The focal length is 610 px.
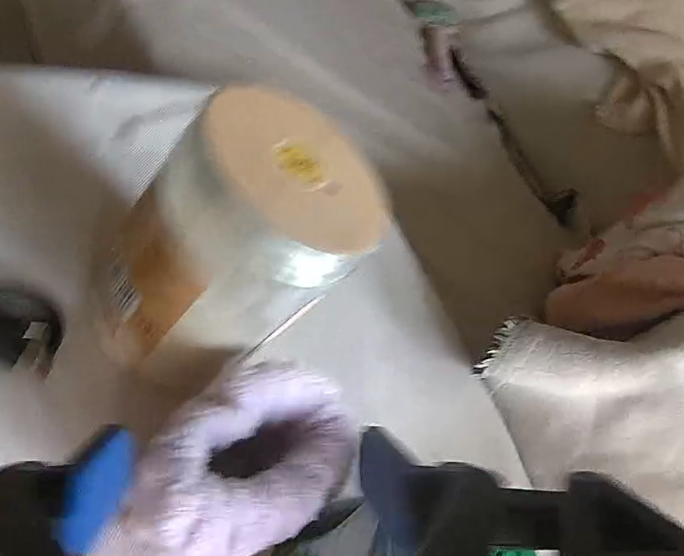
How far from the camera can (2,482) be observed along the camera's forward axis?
7.7cm

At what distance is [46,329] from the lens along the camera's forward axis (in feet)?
0.68

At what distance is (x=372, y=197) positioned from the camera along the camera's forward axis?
0.747 feet

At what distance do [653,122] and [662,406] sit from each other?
0.63 m

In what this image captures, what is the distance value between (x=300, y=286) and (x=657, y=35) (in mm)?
788

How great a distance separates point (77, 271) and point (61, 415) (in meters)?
0.07

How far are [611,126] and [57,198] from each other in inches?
31.69

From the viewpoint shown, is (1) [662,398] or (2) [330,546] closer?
(2) [330,546]

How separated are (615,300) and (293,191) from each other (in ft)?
1.55

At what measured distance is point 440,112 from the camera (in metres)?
0.77

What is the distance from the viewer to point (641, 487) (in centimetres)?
29.8

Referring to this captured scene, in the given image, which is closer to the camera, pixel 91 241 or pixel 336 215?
pixel 336 215

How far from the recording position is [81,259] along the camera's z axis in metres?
0.25

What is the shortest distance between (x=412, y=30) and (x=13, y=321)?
862 millimetres

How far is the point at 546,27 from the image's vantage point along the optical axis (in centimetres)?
87.4

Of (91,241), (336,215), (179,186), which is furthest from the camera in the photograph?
(91,241)

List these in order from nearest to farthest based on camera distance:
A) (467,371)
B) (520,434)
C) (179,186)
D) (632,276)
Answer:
(179,186) < (520,434) < (467,371) < (632,276)

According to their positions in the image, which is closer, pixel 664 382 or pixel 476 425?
pixel 664 382

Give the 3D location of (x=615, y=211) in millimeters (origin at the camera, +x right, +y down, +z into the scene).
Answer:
(407, -99, 834)

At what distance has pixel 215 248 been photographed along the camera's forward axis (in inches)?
7.06

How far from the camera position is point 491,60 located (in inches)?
36.65

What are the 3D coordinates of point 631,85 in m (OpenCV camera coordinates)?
(0.437, -0.281, 0.801)

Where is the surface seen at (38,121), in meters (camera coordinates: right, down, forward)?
(-0.150, -0.081, 0.274)
